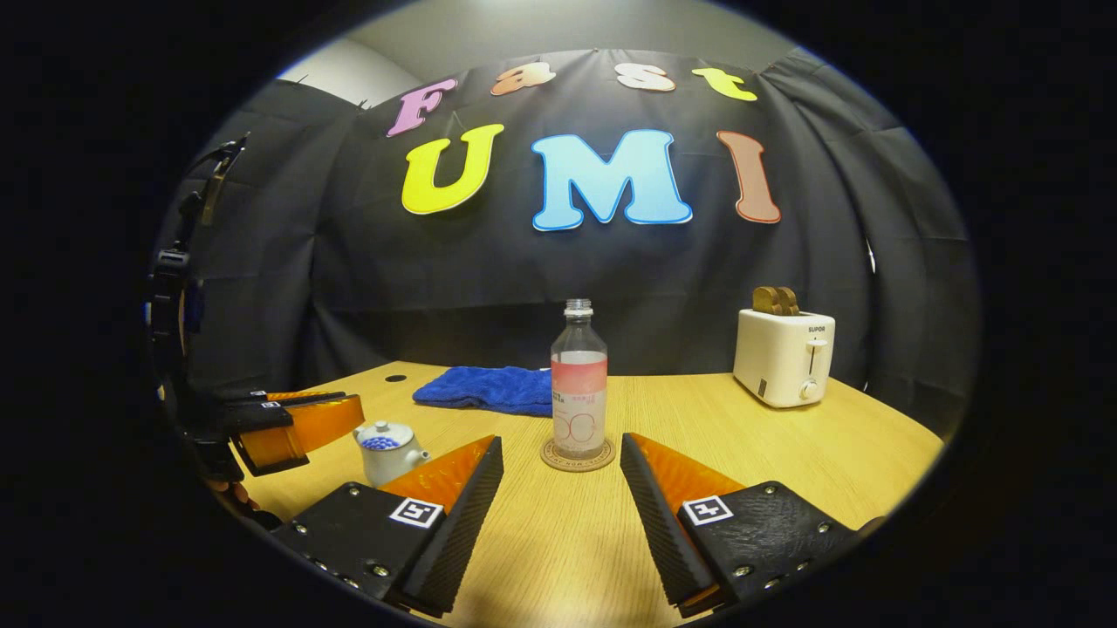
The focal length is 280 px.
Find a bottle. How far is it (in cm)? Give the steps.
Position in the image: (579, 358)
Endpoints: (551, 378), (606, 378)
Size in the image = 606 - 551 = 55 px
True size ≈ 5.5 cm
Depth = focal length · true size / size in the image = 280 · 5.5 / 55 = 28.0 cm
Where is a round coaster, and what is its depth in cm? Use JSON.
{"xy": [591, 463], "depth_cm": 26.8}
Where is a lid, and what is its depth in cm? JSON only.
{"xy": [389, 434], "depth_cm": 19.9}
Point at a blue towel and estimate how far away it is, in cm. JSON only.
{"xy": [510, 389], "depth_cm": 46.4}
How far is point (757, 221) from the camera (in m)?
0.482
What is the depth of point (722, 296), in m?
0.533
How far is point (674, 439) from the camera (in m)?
0.313
